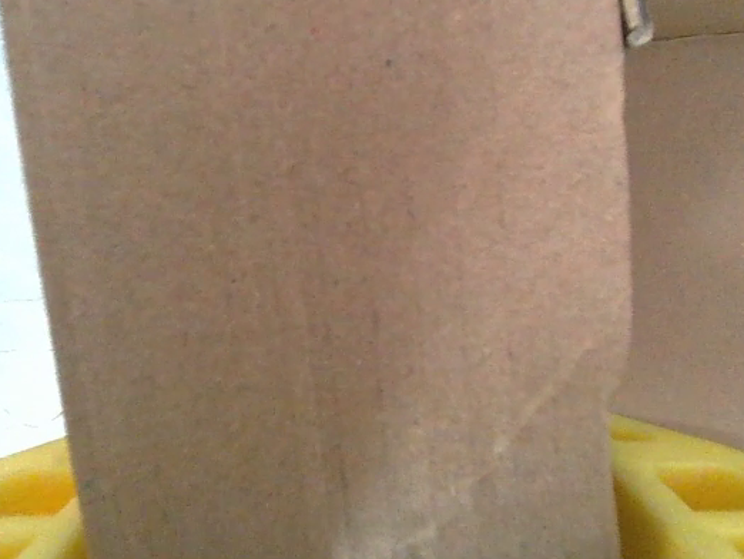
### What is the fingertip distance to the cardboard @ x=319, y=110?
6.2 cm.

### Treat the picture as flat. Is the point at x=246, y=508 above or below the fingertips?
Below.

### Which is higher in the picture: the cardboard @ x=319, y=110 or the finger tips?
The cardboard @ x=319, y=110.

